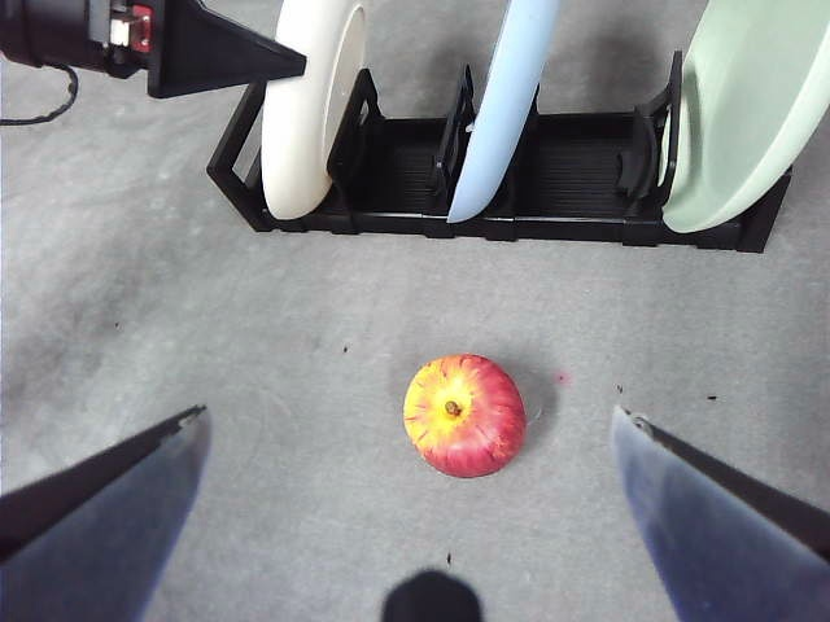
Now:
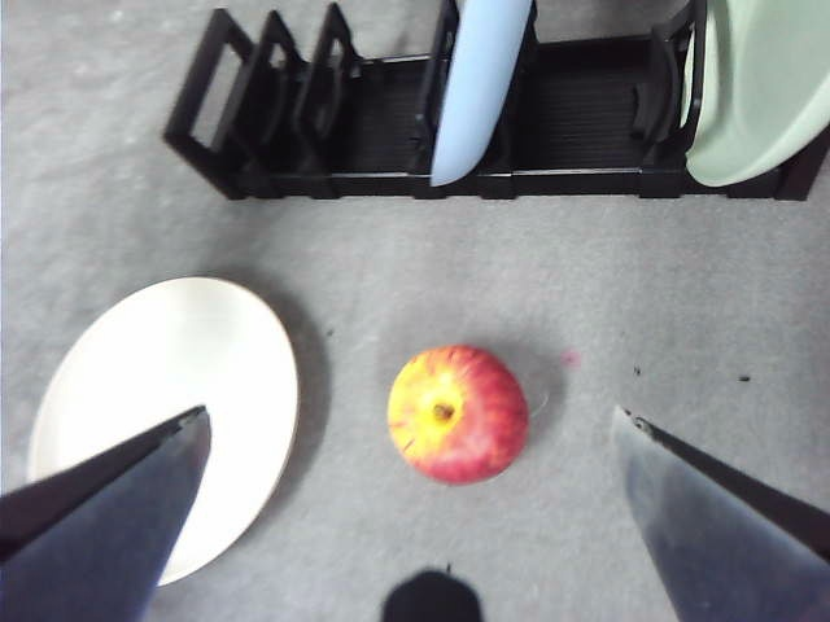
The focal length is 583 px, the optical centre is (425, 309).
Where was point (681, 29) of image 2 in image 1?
[659, 109]
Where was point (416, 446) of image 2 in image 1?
[430, 436]
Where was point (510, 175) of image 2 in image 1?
[512, 220]
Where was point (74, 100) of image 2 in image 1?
[113, 138]
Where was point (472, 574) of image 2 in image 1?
[471, 562]
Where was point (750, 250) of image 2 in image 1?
[715, 291]
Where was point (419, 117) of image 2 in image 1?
[439, 165]
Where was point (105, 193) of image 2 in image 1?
[138, 221]
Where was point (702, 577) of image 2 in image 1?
on the gripper
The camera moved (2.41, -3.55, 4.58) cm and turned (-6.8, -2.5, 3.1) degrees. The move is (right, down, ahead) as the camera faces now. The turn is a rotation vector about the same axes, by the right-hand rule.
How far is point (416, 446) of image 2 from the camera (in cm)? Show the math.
Match in image 1: (430, 436)
Lens distortion: small
With the camera's turn undone = (430, 436) rotated by (6.8, 2.5, -3.1) degrees = (460, 364)
Disparity in y = 364 - 446 = -82 px
Pixels from centre = 364 - 309 = 55 px
Depth = (focal length × move down - pixels from centre × move ahead) / disparity = (583 × (-3.55) - 55 × 4.58) / (-82) = (-2069.65 - 251.9) / (-82) = -2321.55 / (-82) = 28.3 cm
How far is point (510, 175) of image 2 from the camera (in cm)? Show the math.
Match in image 1: (512, 220)
Lens distortion: small
With the camera's turn undone = (512, 220) rotated by (6.8, 2.5, -3.1) degrees = (534, 141)
Disparity in y = 141 - 175 = -34 px
Pixels from centre = 141 - 309 = -168 px
Depth = (focal length × move down - pixels from centre × move ahead) / disparity = (583 × (-3.55) - (-168) × 4.58) / (-34) = (-2069.65 - (-769.44)) / (-34) = -1300.21 / (-34) = 38.2 cm
